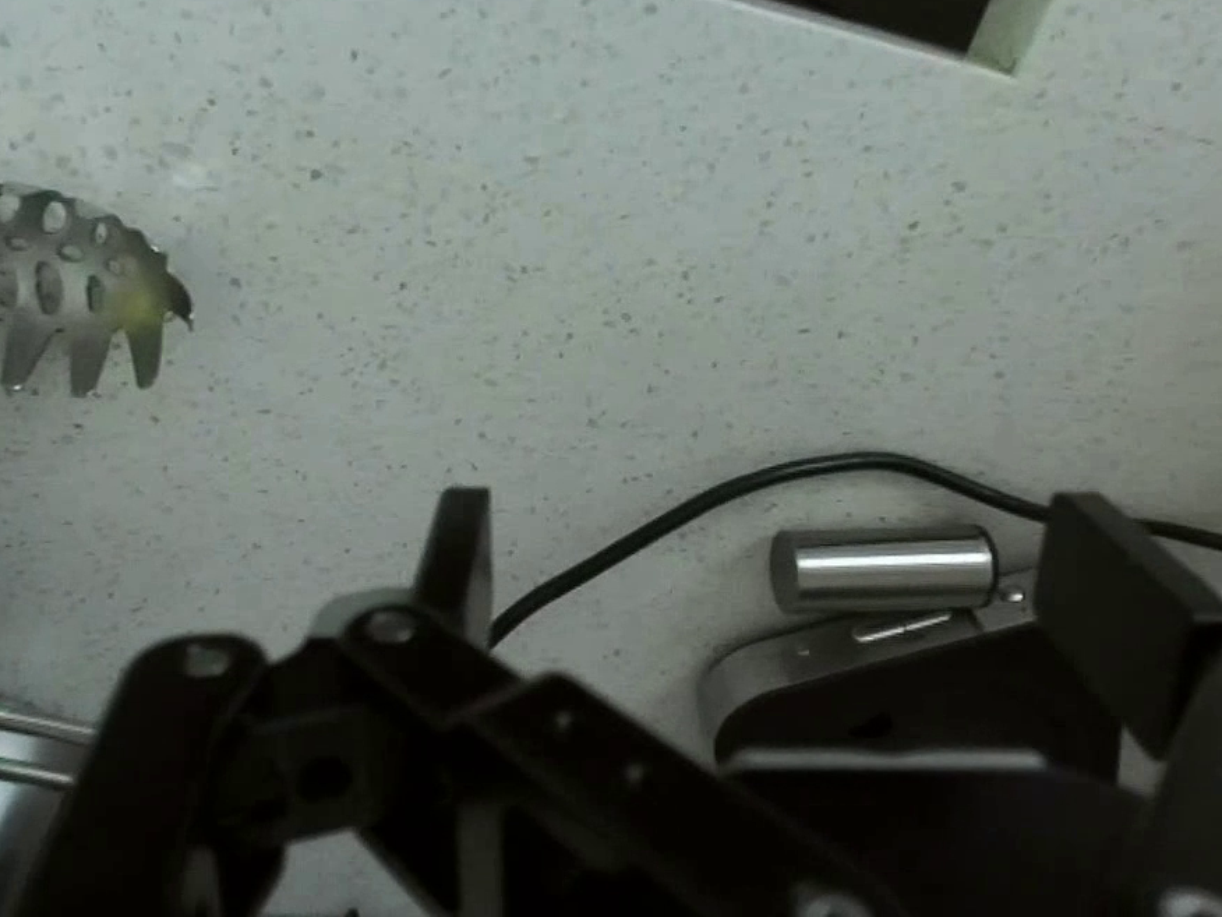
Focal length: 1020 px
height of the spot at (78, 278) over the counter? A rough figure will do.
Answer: 20 millimeters
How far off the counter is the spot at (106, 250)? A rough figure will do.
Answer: 20 millimeters
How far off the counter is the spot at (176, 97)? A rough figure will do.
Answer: 0 millimeters
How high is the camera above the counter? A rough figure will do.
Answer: 307 millimeters
